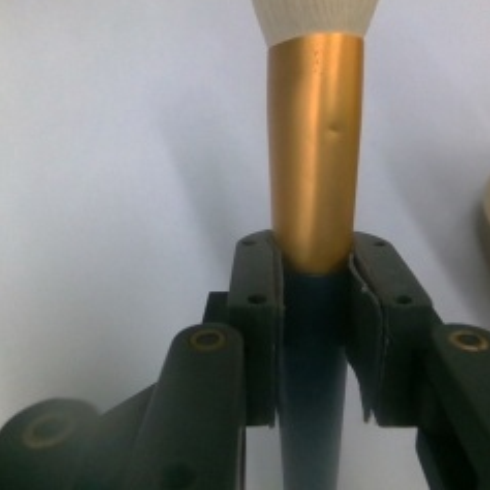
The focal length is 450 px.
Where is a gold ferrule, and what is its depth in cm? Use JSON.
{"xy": [315, 60], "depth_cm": 7.3}
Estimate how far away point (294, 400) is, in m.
0.09
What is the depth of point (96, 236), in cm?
18.5
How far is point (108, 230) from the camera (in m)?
0.19
